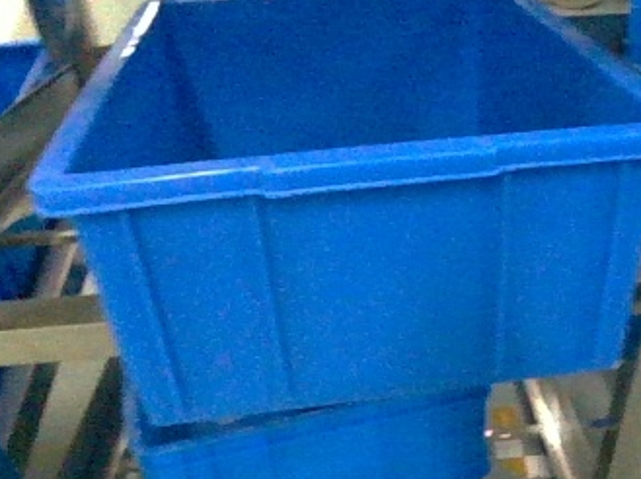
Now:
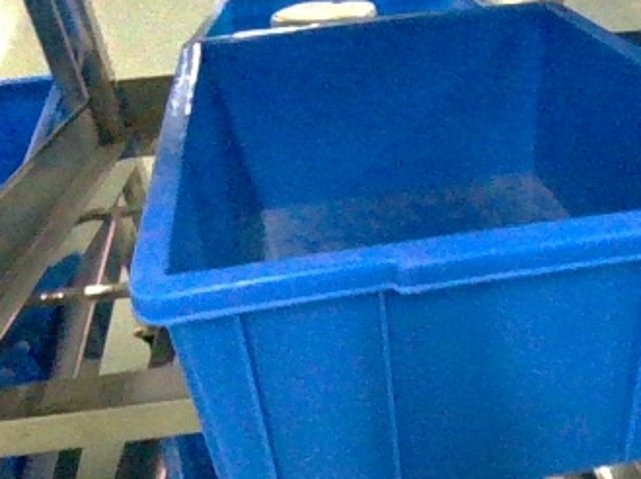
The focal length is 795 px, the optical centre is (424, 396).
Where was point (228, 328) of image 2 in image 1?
[117, 222]
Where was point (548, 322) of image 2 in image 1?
[411, 234]
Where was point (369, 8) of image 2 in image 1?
out of view
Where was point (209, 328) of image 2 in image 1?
[101, 222]
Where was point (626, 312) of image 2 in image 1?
[483, 229]
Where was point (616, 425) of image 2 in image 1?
[488, 341]
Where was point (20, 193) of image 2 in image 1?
out of view
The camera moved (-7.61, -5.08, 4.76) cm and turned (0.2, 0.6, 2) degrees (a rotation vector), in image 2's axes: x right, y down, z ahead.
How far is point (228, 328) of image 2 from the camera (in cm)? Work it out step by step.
In image 1: (117, 222)
Lens distortion: small
Without the rotation = (117, 222) rotated by (-0.2, -0.6, -2) degrees = (102, 235)
Shift in x = 102 - 228 = -126 px
Pixels from centre = 102 - 424 = -322 px
Depth = (focal length · move right - pixels from centre · move ahead) / shift = (795 · (-7.61) - (-322) · 4.76) / (-126) = (-6049.95 - (-1532.72)) / (-126) = -4517.23 / (-126) = 35.9 cm
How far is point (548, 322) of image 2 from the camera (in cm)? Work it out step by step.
In image 1: (411, 234)
Lens distortion: small
Without the rotation = (411, 234) rotated by (-0.2, -0.6, -2) degrees = (397, 238)
Shift in x = 397 - 548 = -151 px
Pixels from centre = 397 - 424 = -27 px
Depth = (focal length · move right - pixels from centre · move ahead) / shift = (795 · (-7.61) - (-27) · 4.76) / (-151) = (-6049.95 - (-128.52)) / (-151) = -5921.43 / (-151) = 39.2 cm
